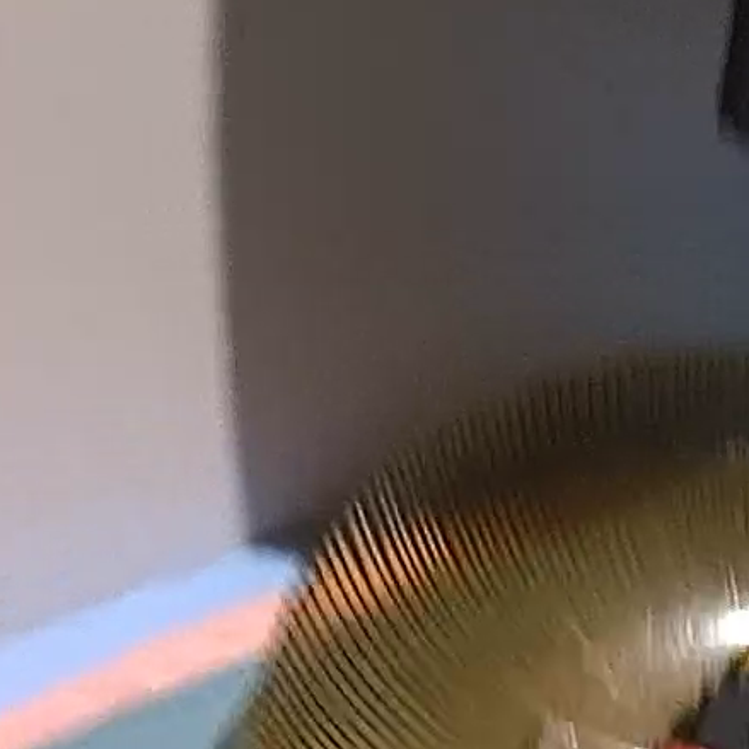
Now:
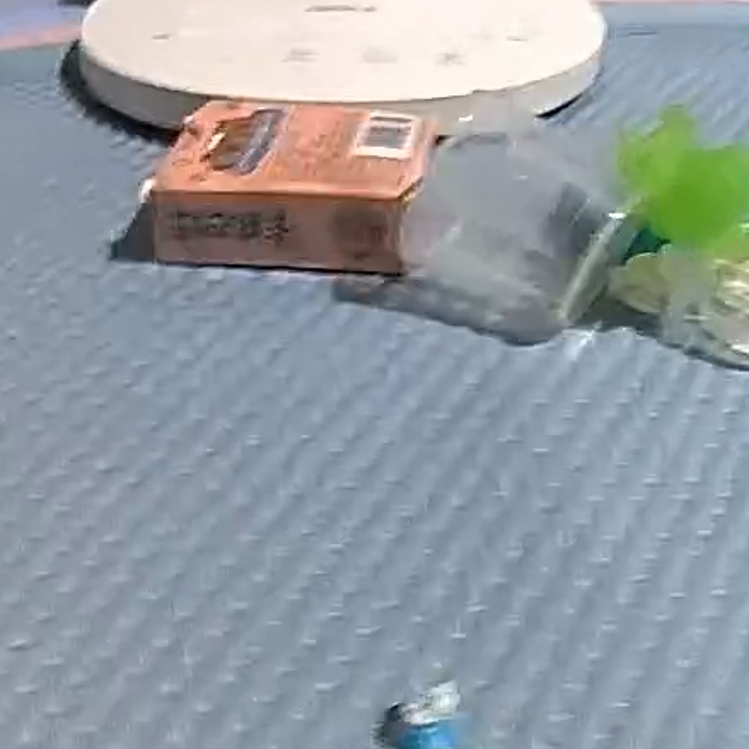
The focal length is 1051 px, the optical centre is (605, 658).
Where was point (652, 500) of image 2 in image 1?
out of view
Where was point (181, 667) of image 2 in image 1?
out of view
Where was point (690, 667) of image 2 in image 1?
out of view
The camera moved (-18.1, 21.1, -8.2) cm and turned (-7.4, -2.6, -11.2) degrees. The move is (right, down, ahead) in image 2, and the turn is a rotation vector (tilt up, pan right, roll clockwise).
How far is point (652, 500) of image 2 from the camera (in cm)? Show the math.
Match in image 1: out of view, so can't triangulate
Depth ≈ 17.8 cm
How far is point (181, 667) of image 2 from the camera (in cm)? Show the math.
Match in image 1: out of view, so can't triangulate
Depth ≈ 14.1 cm
